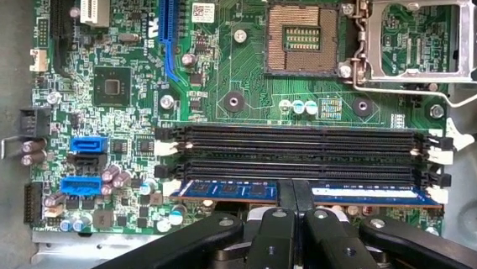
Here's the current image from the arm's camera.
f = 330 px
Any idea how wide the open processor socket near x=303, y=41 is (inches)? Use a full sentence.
The open processor socket near x=303, y=41 measures 1.6 in across.
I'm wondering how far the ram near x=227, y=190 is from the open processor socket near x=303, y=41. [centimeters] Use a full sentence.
The actual distance between the open processor socket near x=303, y=41 and the ram near x=227, y=190 is close to 9.3 cm.
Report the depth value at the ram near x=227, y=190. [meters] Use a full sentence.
The z-distance from the camera to the ram near x=227, y=190 is 0.177 m.
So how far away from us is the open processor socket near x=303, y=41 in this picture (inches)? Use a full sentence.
The open processor socket near x=303, y=41 appears at a camera distance of 7.6 in.
